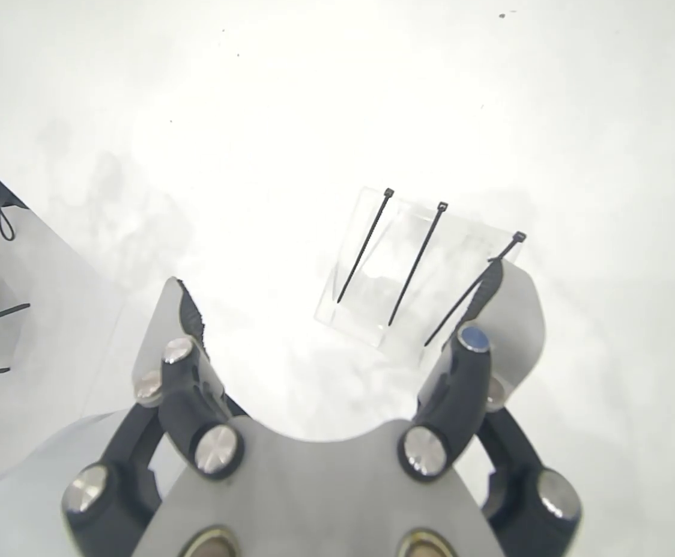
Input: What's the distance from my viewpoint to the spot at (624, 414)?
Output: 171 millimetres
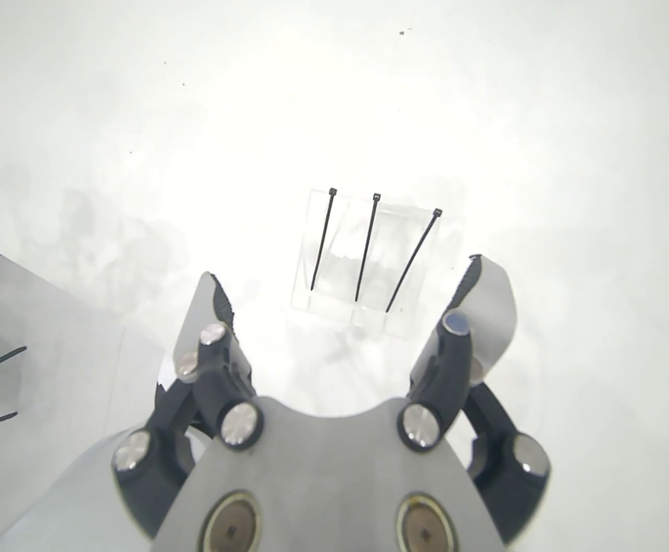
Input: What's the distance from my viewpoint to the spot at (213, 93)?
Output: 213 millimetres
